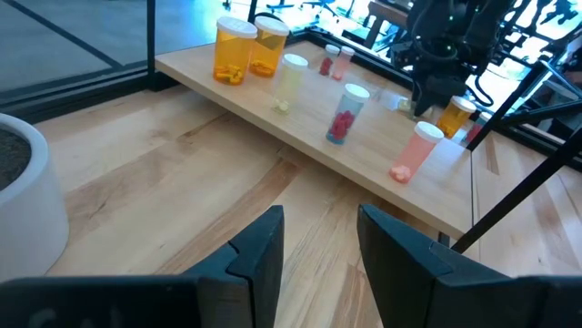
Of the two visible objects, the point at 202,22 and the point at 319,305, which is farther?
the point at 202,22

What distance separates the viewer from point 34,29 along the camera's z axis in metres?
2.04

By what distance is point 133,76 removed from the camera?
14.03 inches

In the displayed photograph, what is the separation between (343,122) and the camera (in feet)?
1.01

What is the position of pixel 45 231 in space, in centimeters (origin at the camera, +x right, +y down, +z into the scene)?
(-14.6, 3.8, 17.2)

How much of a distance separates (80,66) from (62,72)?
0.14 metres

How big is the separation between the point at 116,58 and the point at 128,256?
7.724ft

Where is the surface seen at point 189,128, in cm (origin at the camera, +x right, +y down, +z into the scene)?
(-12.1, -4.5, 34.1)

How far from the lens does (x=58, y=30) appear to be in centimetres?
214.2

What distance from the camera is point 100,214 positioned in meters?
0.23

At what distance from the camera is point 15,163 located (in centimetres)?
17.9

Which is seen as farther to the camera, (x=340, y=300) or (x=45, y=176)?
(x=340, y=300)

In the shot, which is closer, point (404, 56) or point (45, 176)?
point (45, 176)

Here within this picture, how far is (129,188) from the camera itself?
0.832 ft

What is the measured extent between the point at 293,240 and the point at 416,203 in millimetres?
125

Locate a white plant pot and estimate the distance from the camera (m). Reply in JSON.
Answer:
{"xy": [26, 205], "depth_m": 0.150}

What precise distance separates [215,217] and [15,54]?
91.49 inches

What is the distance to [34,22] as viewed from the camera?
2116 millimetres

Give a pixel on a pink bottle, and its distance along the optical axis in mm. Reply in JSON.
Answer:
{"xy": [411, 152], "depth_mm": 288}
